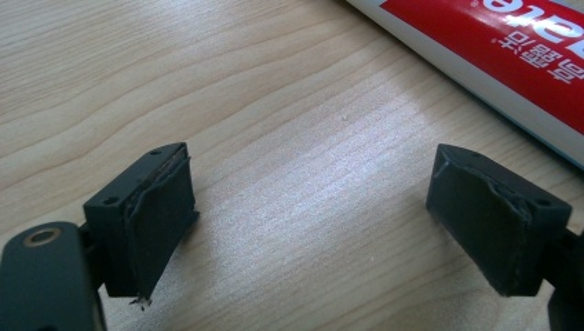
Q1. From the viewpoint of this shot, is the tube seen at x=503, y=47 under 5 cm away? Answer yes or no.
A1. no

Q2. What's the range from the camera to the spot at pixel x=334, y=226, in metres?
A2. 0.101 m

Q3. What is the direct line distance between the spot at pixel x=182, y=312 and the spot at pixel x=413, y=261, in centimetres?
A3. 7.4 cm

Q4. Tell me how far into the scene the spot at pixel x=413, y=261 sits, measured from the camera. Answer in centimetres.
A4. 9.7 cm

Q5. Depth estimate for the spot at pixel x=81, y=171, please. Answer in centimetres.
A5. 10.7 cm

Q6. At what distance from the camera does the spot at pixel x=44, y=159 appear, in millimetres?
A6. 109 mm

